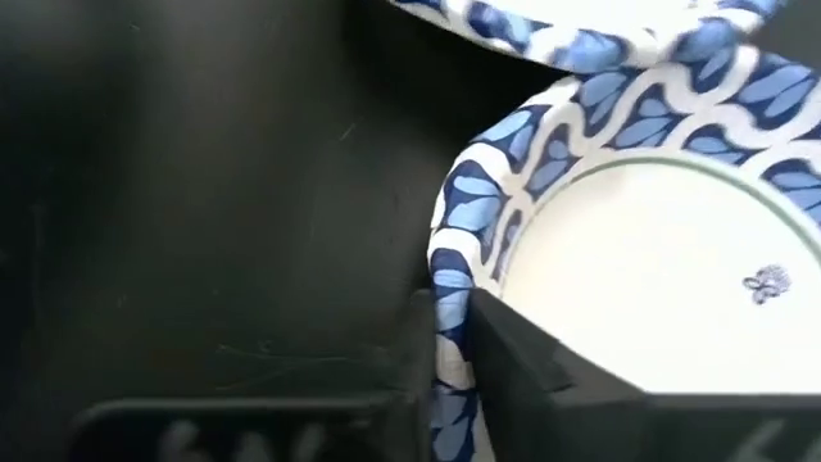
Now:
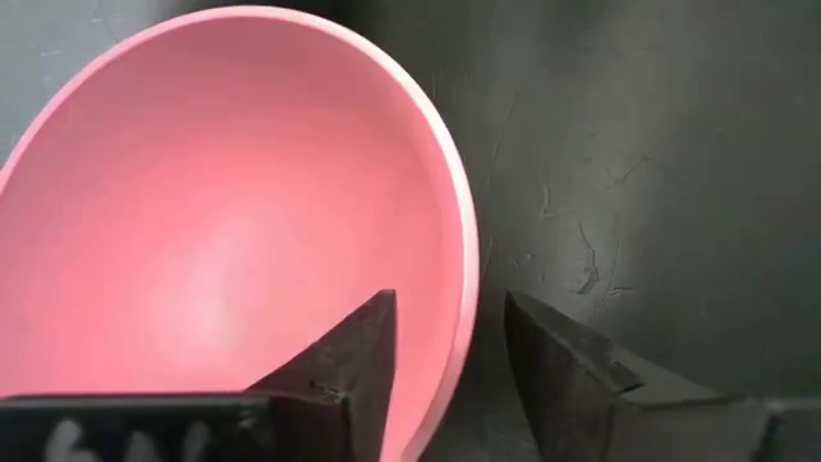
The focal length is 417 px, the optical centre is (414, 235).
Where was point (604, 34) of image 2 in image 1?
[296, 303]
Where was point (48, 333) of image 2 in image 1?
out of view
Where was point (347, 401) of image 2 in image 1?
on the gripper
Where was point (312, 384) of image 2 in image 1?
on the gripper
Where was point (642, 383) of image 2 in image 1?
on the gripper
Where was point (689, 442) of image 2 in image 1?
on the gripper
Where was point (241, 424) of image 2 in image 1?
on the gripper
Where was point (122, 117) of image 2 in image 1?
out of view
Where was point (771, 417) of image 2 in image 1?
on the gripper
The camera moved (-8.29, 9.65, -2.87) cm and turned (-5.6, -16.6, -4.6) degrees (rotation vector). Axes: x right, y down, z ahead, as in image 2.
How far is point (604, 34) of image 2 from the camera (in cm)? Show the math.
Same point in image 1: (296, 303)
Lens distortion: small
With the camera's turn undone = (296, 303) rotated by (5.6, 16.6, 4.6) degrees = (417, 255)
Parallax in y = 255 - 34 = 221 px
Pixels from centre = 255 - 235 = 20 px
Depth = (focal length * move down - pixels from centre * move ahead) / parallax = (417 * 9.65 - 20 * (-2.87)) / 221 = (4024.05 - (-57.4)) / 221 = 4081.45 / 221 = 18.5 cm
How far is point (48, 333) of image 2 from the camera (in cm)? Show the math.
Same point in image 1: out of view, so can't triangulate
Depth ~ 13.6 cm
